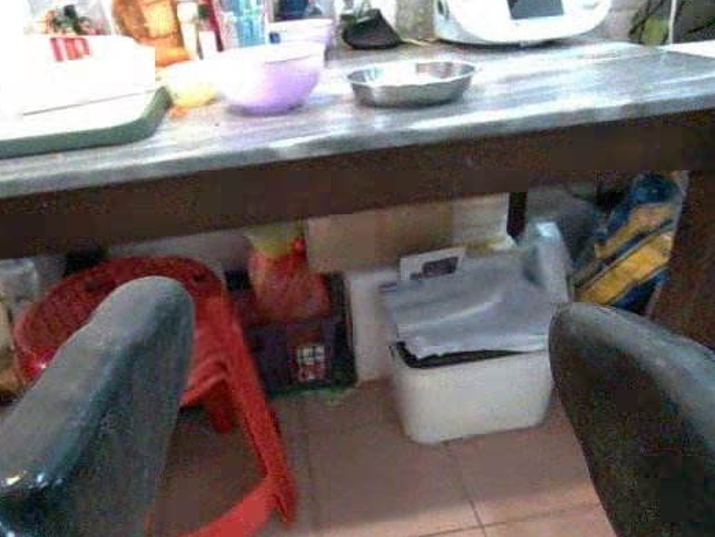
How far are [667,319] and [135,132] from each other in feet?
2.527

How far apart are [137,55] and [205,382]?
1.444 feet

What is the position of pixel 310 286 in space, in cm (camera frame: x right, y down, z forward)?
(-10.1, 3.8, 119.1)

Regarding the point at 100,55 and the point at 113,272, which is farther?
the point at 113,272

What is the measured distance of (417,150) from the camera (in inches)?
22.85

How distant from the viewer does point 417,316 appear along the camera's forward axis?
1042mm

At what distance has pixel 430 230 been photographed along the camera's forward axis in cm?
115.9

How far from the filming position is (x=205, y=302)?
2.565ft

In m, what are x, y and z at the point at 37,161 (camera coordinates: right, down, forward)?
(-0.326, -0.109, 0.554)

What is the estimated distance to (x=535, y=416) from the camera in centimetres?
112.9

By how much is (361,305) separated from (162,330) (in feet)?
3.597

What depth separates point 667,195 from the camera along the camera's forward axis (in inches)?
40.43

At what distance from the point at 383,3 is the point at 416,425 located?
2.685ft

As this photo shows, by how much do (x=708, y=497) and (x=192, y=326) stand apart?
0.081 metres

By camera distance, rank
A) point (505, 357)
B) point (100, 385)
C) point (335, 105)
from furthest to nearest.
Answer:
point (505, 357) > point (335, 105) > point (100, 385)

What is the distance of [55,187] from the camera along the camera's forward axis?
1.696 ft

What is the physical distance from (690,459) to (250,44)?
2.783ft

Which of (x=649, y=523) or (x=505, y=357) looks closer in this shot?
(x=649, y=523)

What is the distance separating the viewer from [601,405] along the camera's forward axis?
8.6 centimetres

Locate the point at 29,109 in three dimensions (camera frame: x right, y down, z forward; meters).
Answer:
(-0.393, -0.191, 0.650)

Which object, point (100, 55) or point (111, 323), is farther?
point (100, 55)

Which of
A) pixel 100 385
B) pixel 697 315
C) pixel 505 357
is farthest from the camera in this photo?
pixel 505 357

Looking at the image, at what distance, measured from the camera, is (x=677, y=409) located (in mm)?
69
